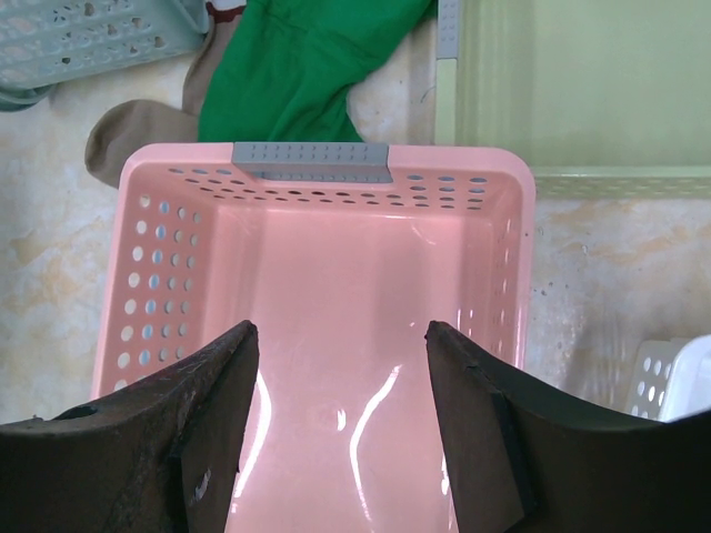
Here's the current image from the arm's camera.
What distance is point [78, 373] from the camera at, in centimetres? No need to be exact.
37 centimetres

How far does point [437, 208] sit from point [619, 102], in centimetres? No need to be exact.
15 centimetres

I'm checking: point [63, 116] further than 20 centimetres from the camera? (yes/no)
Yes

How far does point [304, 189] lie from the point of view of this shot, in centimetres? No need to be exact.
25 centimetres

